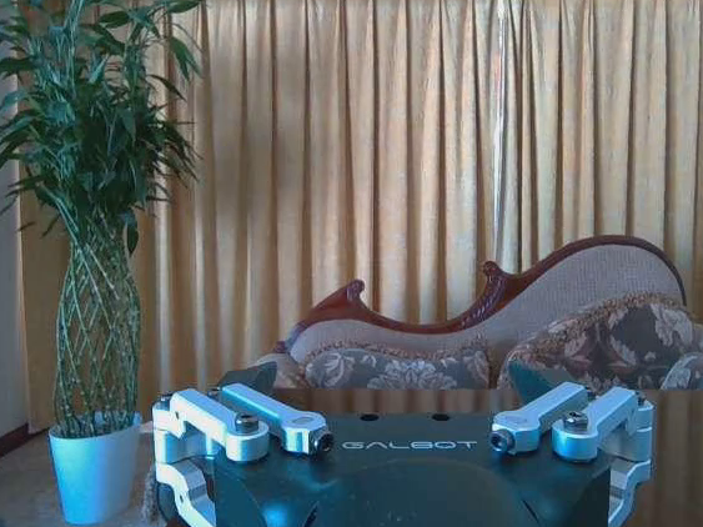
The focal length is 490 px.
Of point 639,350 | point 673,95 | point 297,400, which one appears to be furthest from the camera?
point 673,95

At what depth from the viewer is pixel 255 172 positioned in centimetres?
258.3

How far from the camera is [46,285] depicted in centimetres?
264.1

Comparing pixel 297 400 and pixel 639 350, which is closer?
pixel 297 400

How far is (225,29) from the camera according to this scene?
8.352 ft

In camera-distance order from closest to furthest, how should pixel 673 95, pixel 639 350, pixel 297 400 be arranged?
pixel 297 400, pixel 639 350, pixel 673 95

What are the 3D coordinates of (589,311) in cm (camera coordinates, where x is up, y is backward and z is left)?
(-17.6, -177.1, -87.5)

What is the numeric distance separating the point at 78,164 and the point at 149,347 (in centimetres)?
114.5

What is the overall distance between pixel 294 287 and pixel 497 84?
1493mm

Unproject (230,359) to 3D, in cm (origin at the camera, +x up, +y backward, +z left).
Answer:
(-50.8, -264.9, 64.4)

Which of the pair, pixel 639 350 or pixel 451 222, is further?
pixel 451 222

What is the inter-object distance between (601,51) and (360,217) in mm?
1526

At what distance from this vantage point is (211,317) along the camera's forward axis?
103.14 inches

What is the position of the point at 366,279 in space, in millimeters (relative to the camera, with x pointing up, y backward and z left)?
(-80, -2572, -79)

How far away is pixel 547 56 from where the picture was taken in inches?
98.14

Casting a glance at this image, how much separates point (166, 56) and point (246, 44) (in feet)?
1.380

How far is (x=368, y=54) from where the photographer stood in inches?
98.98

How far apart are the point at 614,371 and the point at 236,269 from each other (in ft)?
5.998

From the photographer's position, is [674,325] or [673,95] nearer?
[674,325]

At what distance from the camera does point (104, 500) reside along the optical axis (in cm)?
191.2

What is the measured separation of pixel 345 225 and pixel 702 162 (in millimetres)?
1900

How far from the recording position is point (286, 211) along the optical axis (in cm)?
259.4

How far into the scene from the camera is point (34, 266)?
2629 millimetres
